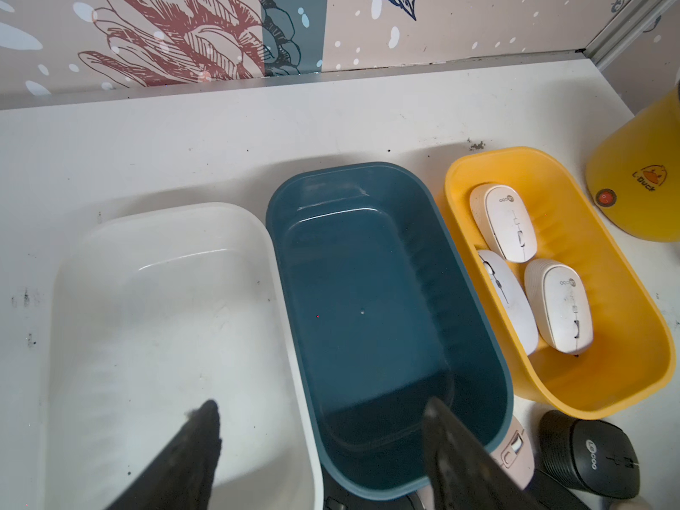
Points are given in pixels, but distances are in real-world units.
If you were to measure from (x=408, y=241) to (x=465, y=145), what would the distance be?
0.191 metres

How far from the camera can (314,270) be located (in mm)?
301

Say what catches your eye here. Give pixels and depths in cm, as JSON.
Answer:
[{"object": "teal oblong plastic box", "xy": [355, 169], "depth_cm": 28.3}, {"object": "yellow oblong plastic box", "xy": [630, 318], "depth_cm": 31.2}, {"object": "white oblong plastic box", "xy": [162, 219], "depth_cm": 23.1}]

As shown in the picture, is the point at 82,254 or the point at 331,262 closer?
the point at 82,254

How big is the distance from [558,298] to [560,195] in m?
0.114

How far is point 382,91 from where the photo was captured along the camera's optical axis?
16.73 inches

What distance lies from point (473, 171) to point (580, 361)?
0.225m

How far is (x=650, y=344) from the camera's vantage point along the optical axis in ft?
0.975

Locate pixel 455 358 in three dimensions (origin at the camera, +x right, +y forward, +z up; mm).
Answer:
(110, 287, -93)

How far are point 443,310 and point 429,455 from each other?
0.212 m

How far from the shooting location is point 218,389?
0.804ft

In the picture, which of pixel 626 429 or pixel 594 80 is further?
pixel 594 80

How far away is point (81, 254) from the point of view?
207mm

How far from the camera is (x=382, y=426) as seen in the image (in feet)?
0.864

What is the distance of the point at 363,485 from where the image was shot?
194mm

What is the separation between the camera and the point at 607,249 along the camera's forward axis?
1.055ft

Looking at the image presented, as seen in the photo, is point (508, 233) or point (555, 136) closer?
point (508, 233)

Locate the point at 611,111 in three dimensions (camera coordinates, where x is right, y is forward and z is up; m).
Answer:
(0.461, 0.518, 0.230)
